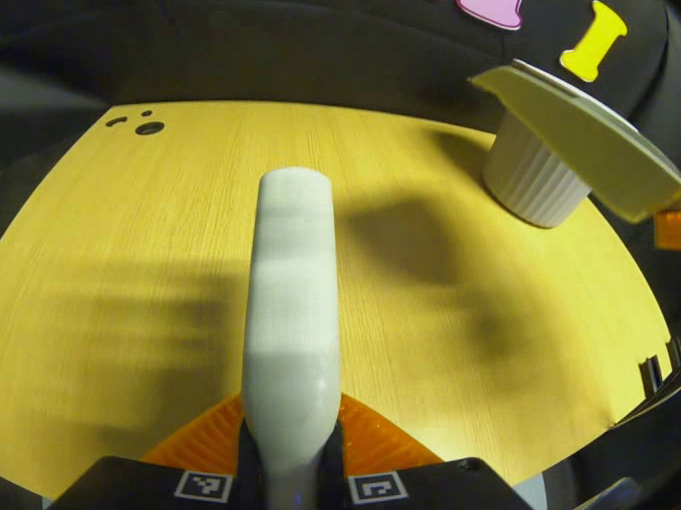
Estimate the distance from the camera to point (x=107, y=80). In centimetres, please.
From the lens, point (x=107, y=80) is about 43.9 cm away.

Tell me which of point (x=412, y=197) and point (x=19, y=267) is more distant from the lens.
For point (x=412, y=197) versus point (x=19, y=267), the deeper object is point (x=412, y=197).

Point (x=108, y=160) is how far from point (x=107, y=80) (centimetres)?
The real-world distance between point (x=107, y=80) and point (x=108, y=160) is approximately 28.4 cm.

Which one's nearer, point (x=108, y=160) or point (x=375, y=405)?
Looking at point (x=108, y=160) and point (x=375, y=405), the camera sits closer to point (x=375, y=405).

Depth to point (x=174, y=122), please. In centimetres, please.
The distance from the camera to point (x=174, y=122) is 47.7 cm.

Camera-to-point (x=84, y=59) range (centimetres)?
The picture puts point (x=84, y=59) at a depth of 36.5 cm.

